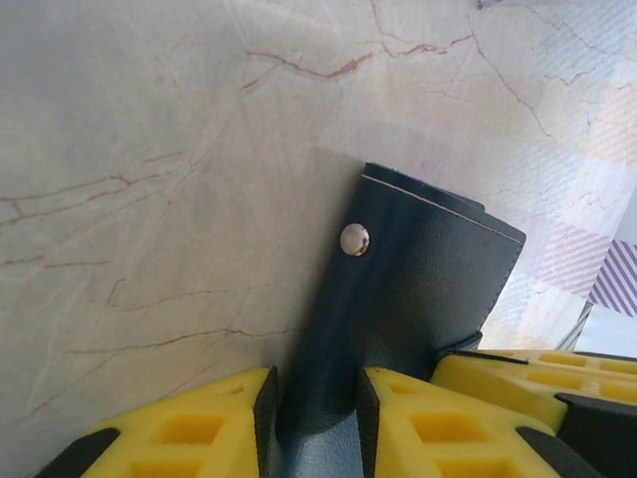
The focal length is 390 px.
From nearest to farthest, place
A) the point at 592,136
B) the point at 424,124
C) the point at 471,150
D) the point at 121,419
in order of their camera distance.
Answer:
the point at 121,419 < the point at 424,124 < the point at 471,150 < the point at 592,136

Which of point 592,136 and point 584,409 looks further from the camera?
point 592,136

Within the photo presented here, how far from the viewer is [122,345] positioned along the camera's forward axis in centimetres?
6.3

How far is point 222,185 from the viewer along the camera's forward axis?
0.214ft

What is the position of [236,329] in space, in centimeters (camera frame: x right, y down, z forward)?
(-1.6, 1.8, 7.9)

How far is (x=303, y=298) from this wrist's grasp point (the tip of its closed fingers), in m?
0.022

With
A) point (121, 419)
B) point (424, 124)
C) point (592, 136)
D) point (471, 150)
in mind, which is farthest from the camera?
point (592, 136)

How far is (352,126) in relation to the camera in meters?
0.082

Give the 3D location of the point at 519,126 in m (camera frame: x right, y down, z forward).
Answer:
(0.075, -0.041, 0.140)

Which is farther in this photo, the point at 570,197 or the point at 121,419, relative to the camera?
the point at 570,197

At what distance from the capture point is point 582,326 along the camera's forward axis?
518mm

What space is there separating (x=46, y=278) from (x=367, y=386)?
0.196ft

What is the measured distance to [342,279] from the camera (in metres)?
0.083

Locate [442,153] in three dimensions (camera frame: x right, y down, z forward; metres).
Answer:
(0.037, -0.024, 0.110)

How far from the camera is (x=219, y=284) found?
0.072m

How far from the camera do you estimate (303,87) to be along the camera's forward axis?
69 millimetres

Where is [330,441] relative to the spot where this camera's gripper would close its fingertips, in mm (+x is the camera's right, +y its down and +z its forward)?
(4, 14, 2)

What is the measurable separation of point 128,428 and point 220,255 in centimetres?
3.1

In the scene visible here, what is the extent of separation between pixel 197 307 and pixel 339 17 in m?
0.058

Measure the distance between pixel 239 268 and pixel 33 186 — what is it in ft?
0.117

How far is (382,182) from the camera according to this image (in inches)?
3.18

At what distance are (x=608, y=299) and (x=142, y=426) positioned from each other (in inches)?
23.28

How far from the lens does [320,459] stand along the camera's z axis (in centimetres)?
9.6

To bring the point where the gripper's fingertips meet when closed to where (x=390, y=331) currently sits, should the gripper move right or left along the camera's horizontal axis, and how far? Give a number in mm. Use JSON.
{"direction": "right", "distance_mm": 17}

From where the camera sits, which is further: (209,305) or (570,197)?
(570,197)

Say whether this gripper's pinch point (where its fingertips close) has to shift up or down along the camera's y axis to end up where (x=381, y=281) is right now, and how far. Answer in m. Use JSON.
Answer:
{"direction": "up", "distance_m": 0.026}

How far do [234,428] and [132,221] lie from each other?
36mm
